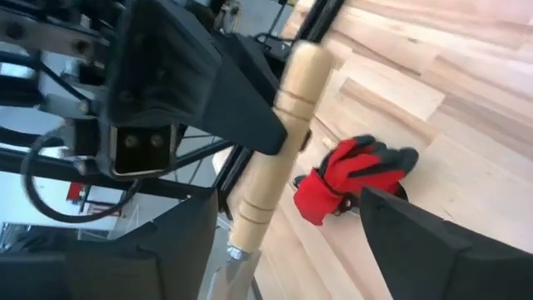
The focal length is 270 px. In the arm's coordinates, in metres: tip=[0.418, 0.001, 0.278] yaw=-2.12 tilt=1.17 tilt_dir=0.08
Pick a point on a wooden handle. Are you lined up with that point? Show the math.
Wooden handle: pixel (310, 65)
Where the gripper would land if lowered vertically: (518, 253)
Error right in the picture ~ 0.030 m (measured parallel to the ground, though from here the point appears left of the landing spot)
Error up in the picture ~ 0.039 m
Picture right, in the arm's axes = (cos(yaw), sin(yaw)) = (cos(-2.12), sin(-2.12)) = (-0.522, -0.853)
Picture up, in the arm's axes = (-sin(yaw), cos(yaw)) = (0.853, -0.522)
Move = error right * picture right + error up * picture up = 0.030 * (-0.522, -0.853) + 0.039 * (0.853, -0.522) = (0.018, -0.046) m
Goal = tip + move = (0.418, 0.001) + (0.018, -0.046) = (0.436, -0.045) m
Distance to move = sqrt(0.018**2 + (-0.046)**2) = 0.049 m
Lined up (within 0.02 m)? 0.049 >= 0.02, so no
